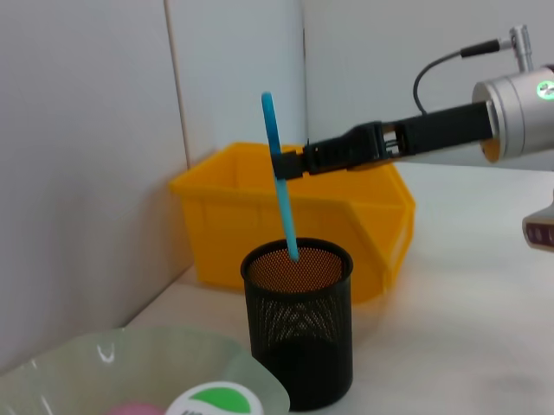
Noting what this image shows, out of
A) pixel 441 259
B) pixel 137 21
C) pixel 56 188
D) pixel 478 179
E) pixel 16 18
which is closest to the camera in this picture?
pixel 16 18

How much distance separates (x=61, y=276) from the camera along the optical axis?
1.424 ft

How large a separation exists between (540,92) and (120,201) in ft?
1.15

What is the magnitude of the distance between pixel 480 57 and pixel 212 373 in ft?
2.11

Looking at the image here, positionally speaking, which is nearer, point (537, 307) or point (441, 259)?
point (537, 307)

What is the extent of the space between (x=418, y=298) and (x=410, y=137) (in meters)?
0.23

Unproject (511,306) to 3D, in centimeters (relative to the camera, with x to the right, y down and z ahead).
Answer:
(22.2, 9.0, 49.1)

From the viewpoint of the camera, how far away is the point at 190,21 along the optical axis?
562 mm

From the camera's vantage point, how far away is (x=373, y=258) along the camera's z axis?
0.46 m

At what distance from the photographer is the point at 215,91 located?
62.8 centimetres

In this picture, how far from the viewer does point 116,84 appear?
46.7 centimetres

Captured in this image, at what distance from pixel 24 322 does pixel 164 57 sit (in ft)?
0.91

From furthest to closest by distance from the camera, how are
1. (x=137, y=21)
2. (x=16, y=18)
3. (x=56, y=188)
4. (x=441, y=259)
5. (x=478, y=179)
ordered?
(x=478, y=179)
(x=441, y=259)
(x=137, y=21)
(x=56, y=188)
(x=16, y=18)

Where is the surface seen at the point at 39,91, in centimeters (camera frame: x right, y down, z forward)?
(-17.1, -8.8, 39.3)

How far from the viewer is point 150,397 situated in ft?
1.30

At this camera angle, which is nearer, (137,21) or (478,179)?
(137,21)

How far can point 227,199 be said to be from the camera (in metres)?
0.50

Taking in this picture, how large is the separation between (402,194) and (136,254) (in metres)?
0.28

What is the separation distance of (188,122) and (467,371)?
369mm

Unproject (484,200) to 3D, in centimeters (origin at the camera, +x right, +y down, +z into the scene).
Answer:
(28.3, -1.2, 70.5)

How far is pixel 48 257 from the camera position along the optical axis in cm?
41.9

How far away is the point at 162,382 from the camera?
398mm
